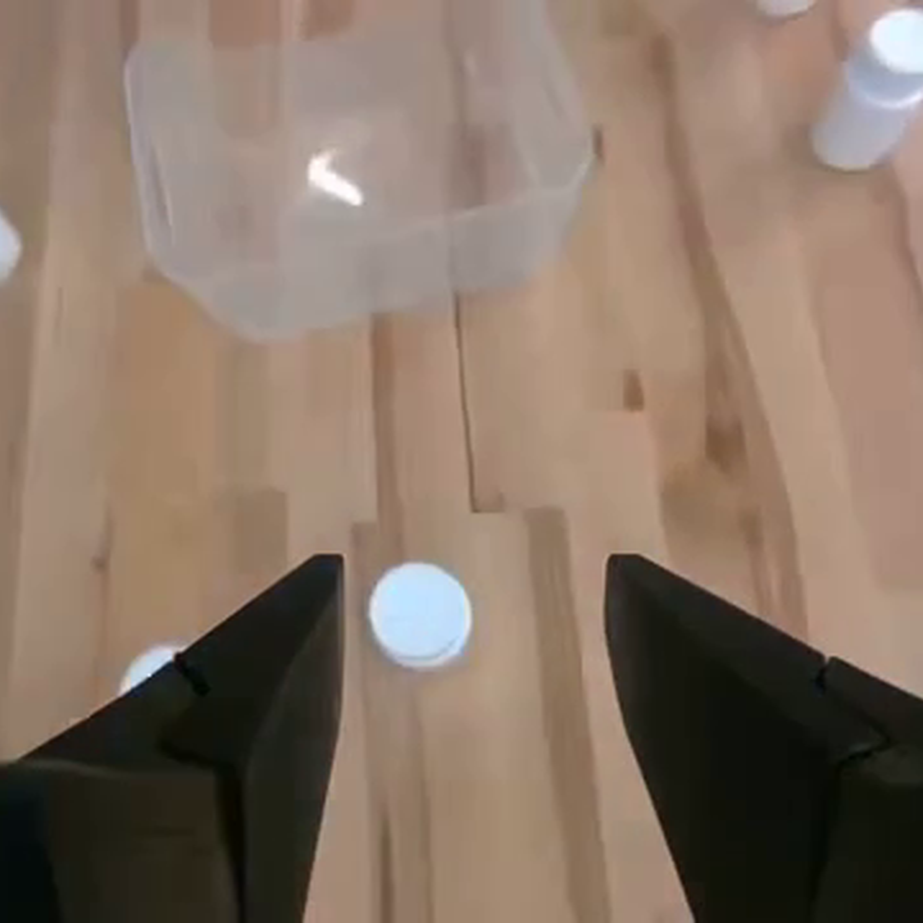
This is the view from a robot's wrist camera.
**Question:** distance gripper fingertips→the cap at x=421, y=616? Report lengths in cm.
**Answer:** about 20.8 cm

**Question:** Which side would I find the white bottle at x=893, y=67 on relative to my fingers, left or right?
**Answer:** right

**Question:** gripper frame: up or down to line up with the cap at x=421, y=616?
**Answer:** down

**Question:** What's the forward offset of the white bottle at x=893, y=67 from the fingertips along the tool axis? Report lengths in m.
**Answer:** about 0.314 m

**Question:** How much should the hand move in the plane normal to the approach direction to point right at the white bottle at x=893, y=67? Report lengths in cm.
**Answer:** 20.6 cm to the right / 9.1 cm up

